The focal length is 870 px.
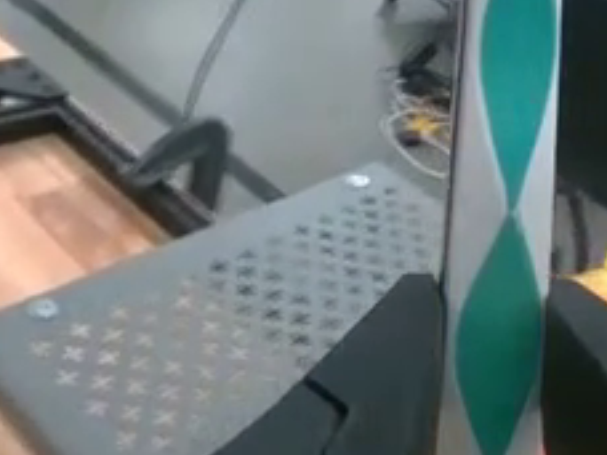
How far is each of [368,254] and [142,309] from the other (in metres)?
0.108

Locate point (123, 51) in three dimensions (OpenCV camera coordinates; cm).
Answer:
(-53.1, -53.4, 266.4)

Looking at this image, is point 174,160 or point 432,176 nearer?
point 174,160

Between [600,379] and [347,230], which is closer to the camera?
[600,379]

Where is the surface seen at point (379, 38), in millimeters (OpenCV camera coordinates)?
(289, -706, 3175)

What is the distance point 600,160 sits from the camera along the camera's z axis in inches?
99.00

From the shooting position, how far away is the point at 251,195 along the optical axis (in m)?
2.210

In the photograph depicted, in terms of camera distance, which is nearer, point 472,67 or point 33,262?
point 472,67

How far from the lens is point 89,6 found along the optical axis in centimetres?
286.4

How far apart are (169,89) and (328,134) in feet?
1.572

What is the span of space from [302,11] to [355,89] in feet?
1.831

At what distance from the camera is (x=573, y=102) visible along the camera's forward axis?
2.497m

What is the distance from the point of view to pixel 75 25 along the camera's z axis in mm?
2738

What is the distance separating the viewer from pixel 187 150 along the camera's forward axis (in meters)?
0.655

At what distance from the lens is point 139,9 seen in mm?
2926

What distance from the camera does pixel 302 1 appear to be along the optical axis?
328.1cm

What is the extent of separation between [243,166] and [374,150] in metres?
0.425
